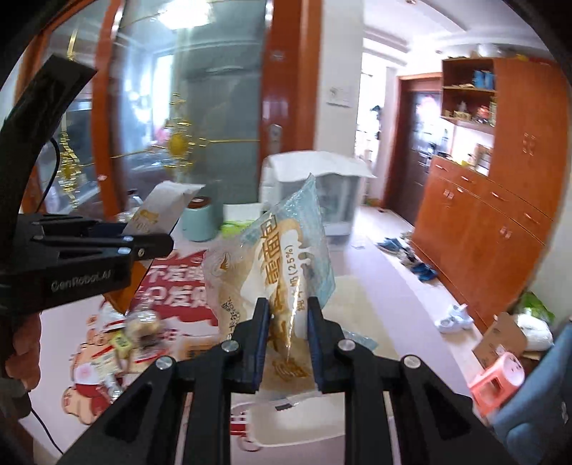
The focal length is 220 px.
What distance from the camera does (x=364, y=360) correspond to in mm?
67

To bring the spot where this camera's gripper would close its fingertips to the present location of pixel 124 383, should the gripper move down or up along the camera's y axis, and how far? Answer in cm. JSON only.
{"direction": "down", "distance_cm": 22.1}

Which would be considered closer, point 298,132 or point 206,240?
point 298,132

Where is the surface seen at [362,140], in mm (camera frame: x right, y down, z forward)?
(1115, -1561, 2814)

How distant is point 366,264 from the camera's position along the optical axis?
2.134ft

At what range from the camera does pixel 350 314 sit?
0.465 meters

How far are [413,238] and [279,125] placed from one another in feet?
6.568

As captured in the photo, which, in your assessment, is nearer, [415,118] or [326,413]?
[326,413]

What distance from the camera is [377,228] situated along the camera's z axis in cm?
253.1

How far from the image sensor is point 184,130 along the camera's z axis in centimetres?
61.2

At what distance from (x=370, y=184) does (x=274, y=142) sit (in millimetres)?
2825

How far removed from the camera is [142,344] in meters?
0.330

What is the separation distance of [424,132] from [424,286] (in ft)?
6.631

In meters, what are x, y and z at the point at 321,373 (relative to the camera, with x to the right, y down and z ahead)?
(0.013, 0.046, 0.069)

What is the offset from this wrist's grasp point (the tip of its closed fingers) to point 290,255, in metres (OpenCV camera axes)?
(0.001, -0.031, -0.004)

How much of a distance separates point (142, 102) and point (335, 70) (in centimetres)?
67.9

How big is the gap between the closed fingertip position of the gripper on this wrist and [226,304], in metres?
0.050

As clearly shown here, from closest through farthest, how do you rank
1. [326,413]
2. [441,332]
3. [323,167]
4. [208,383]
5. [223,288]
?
[208,383]
[223,288]
[326,413]
[323,167]
[441,332]

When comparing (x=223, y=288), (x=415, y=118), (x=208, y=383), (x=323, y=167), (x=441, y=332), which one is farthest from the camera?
(x=415, y=118)

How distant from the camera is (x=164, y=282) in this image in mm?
522

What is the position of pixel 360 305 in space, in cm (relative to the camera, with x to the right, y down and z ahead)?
(15.6, 12.5, 43.1)

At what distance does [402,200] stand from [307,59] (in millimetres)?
2857

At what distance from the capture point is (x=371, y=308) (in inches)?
15.20

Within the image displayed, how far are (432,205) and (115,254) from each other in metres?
2.257

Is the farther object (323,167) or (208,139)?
(208,139)

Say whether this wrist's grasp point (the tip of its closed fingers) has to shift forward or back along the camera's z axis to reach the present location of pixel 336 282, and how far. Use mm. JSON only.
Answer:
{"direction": "forward", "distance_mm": 331}

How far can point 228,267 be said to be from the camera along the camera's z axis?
158mm
